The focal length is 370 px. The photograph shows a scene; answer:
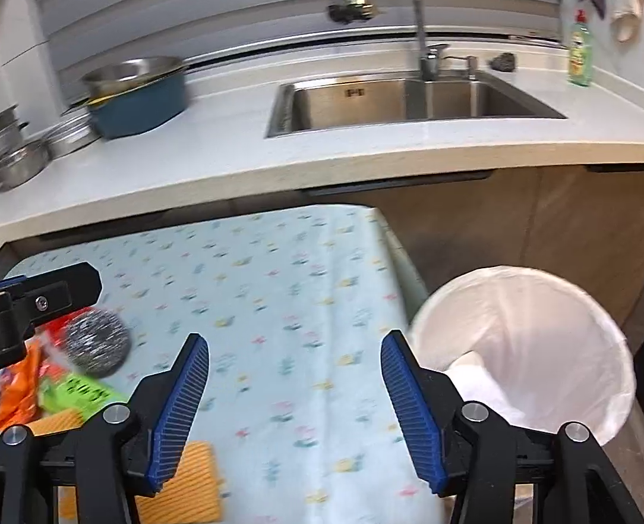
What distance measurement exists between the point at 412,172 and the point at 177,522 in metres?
0.489

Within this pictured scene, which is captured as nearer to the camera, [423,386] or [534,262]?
[423,386]

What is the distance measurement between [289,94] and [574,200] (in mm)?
680

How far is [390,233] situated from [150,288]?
342 millimetres

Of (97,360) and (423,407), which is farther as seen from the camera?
(97,360)

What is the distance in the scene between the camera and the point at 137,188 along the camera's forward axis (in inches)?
19.86

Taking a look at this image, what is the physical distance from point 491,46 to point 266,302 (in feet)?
3.271

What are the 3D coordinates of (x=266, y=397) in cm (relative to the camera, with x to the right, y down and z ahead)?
(-4.5, 11.4, 29.2)

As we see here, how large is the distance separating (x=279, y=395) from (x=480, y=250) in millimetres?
472

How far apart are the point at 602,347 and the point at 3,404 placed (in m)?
0.642

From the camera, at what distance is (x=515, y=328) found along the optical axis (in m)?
0.432

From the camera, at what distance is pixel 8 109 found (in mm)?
698

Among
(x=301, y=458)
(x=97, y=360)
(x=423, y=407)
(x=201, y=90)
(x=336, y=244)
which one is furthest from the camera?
(x=201, y=90)

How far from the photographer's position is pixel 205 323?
14.46 inches

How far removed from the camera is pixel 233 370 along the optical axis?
0.317 metres

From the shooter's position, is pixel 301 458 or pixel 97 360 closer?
pixel 301 458

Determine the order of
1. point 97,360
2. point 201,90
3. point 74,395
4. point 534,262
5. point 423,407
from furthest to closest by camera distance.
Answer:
point 201,90 > point 534,262 > point 97,360 > point 74,395 > point 423,407

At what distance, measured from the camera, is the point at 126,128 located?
0.733 meters

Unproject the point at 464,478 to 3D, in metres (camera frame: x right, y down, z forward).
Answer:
(0.031, 0.046, 0.065)

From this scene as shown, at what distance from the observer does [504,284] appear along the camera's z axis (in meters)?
0.404

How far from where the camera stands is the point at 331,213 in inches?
19.62

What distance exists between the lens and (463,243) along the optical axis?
1.987 ft

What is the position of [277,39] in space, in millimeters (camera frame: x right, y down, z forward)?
(-116, -621, 892)
